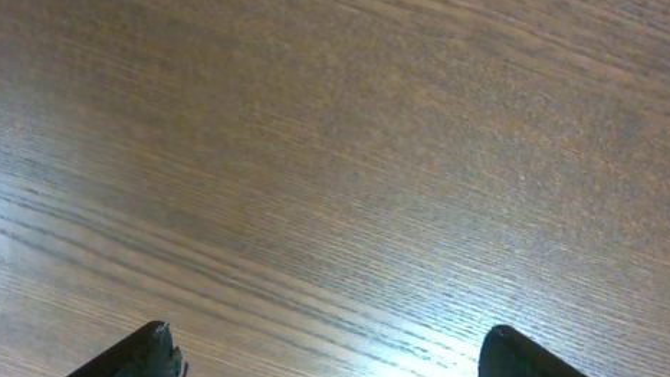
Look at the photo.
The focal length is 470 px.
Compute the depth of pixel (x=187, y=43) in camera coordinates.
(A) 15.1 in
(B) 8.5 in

B

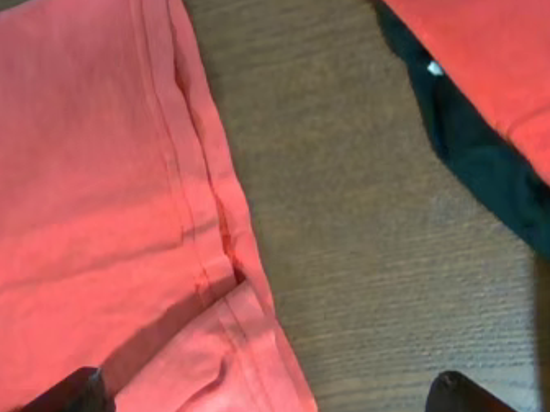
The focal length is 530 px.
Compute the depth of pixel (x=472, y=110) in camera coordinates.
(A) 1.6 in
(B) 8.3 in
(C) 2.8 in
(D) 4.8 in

B

